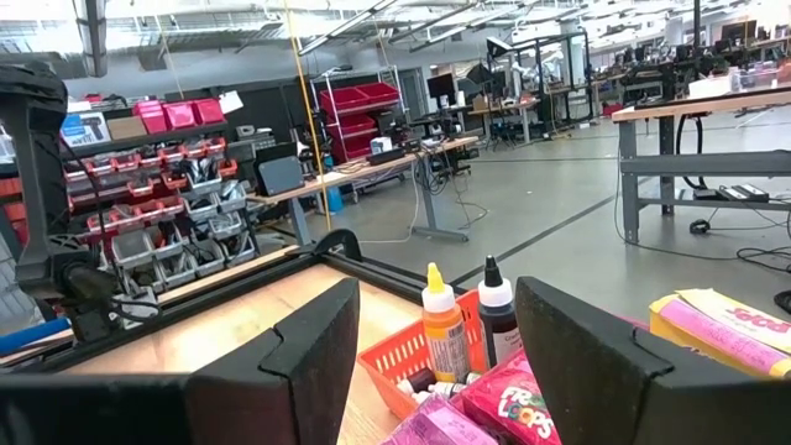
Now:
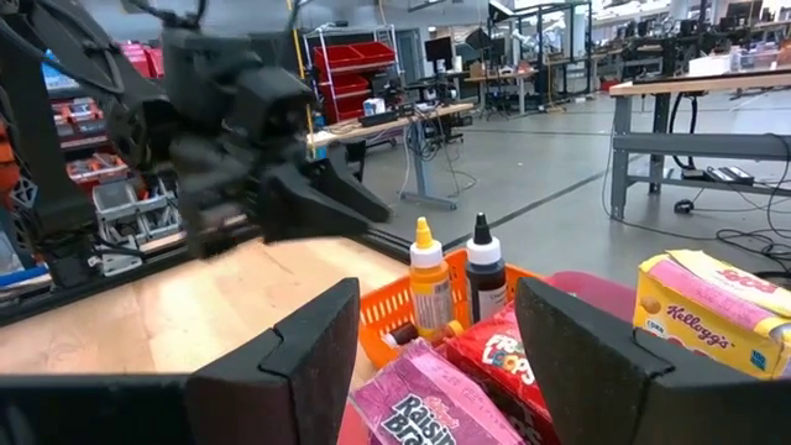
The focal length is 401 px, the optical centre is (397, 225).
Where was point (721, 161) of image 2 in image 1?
[732, 179]
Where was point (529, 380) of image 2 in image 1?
[545, 433]
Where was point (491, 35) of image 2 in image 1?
[491, 69]
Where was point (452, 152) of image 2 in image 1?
[461, 184]
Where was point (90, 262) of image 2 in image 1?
[111, 316]
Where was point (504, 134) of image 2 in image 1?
[511, 163]
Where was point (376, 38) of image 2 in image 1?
[380, 79]
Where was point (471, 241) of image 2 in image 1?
[482, 283]
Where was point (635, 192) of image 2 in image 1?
[648, 214]
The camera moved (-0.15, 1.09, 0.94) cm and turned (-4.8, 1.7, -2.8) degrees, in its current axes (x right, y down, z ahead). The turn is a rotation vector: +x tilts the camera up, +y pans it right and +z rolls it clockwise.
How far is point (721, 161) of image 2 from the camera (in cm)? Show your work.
In image 1: (732, 179)
Lens distortion: small
With the camera's turn undone = (732, 179) rotated by (4.8, -1.7, 2.8) degrees = (719, 162)
Shift in x = 719 - 721 = -2 px, too small to triangulate
Depth by eye ≈ 251.3 cm
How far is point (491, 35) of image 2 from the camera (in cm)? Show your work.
In image 1: (491, 69)
Lens distortion: small
With the camera's turn undone = (491, 69) rotated by (4.8, -1.7, 2.8) degrees = (490, 35)
Shift in x = 490 - 491 = -1 px, too small to triangulate
Depth by eye ≈ 549.9 cm
